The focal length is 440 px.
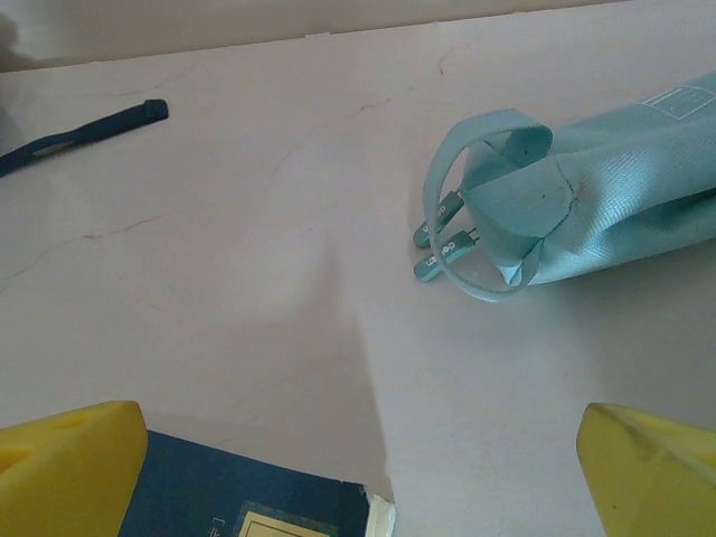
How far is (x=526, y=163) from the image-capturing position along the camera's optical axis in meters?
0.165

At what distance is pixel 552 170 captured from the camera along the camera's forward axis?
14.2 centimetres

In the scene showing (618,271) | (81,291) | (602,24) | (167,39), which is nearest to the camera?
(618,271)

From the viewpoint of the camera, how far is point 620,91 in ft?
0.878

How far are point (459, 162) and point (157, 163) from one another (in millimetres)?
198

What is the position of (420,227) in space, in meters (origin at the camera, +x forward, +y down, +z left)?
(0.210, -0.020, -0.031)

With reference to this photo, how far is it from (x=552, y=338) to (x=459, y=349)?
36 millimetres

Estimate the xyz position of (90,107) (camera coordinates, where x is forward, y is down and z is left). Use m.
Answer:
(0.366, -0.135, 0.223)

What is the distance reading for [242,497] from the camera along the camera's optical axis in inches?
5.51

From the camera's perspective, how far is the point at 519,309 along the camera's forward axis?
0.182 metres

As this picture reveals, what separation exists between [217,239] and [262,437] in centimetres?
11.4

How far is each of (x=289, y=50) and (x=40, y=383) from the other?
0.312 m

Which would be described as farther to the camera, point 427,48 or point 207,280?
point 427,48

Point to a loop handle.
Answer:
(433,199)

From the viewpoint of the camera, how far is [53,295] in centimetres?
23.0

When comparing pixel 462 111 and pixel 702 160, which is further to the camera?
pixel 462 111

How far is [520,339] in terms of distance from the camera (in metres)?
0.174

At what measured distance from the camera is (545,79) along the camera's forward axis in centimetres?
28.7
